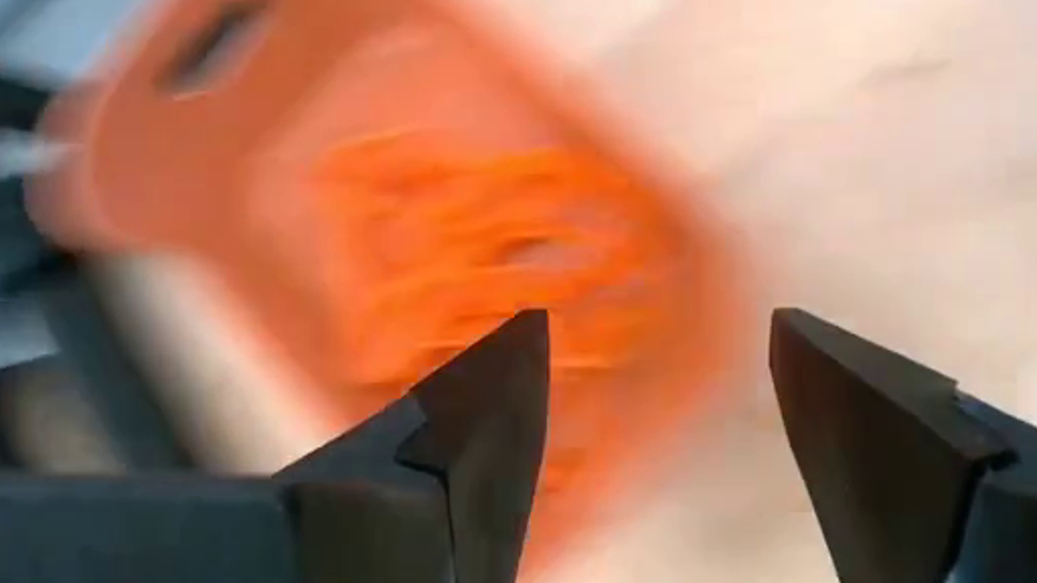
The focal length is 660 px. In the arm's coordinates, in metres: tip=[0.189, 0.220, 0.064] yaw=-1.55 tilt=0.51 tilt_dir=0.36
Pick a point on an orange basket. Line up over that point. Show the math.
Orange basket: at (337, 144)
Spot straight below the gripper: (687, 337)
Error right in the image ≈ -0.105 m
Error up in the image ≈ 0.058 m
Image right, in the arm's axes = (cos(yaw), sin(yaw)) = (cos(-1.55), sin(-1.55)) = (0.021, -1.000)
Image up, in the arm's axes = (-sin(yaw), cos(yaw)) = (1.000, 0.021)
Move = error right × image right + error up × image up = -0.105 × (0.021, -1.000) + 0.058 × (1.000, 0.021) = (0.056, 0.106) m
Goal = tip + move = (0.189, 0.220) + (0.056, 0.106) = (0.245, 0.326) m
Length of the move = √(0.056² + 0.106²) = 0.120 m
Lined up before moving (within 0.02 m)? 0.120 ≥ 0.02, so no
